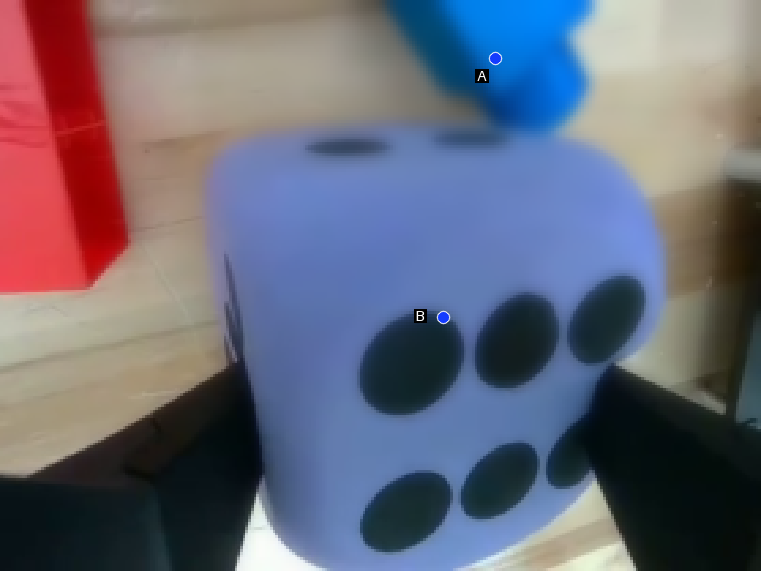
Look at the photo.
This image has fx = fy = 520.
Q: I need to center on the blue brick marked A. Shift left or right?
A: right
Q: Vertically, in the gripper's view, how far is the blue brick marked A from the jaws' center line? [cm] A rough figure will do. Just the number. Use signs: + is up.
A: 6
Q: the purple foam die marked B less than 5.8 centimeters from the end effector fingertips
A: Yes
